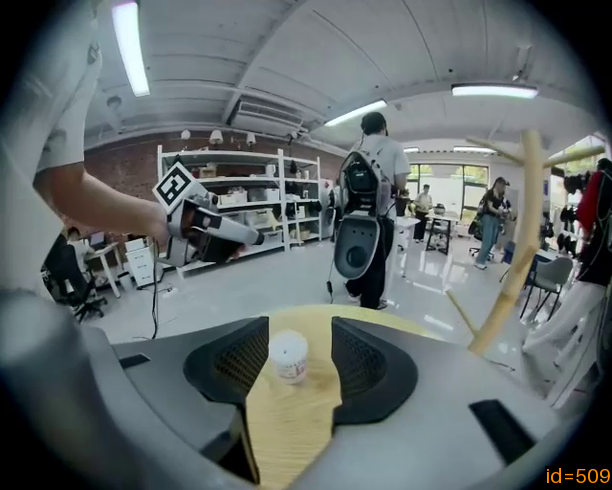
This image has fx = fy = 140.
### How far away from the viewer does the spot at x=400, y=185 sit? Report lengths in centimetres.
Approximately 84 cm.

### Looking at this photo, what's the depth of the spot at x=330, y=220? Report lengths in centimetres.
Approximately 375 cm.

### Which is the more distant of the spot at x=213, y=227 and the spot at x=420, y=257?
The spot at x=420, y=257.

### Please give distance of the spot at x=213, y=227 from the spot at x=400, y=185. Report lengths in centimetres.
Approximately 109 cm.

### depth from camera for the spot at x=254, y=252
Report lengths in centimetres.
Approximately 257 cm.

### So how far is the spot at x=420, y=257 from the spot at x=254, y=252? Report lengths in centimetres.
Approximately 309 cm.

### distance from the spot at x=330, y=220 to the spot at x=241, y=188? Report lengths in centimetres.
Approximately 230 cm.

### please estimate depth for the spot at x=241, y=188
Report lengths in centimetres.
Approximately 237 cm.

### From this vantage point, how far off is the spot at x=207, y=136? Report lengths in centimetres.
Approximately 206 cm.

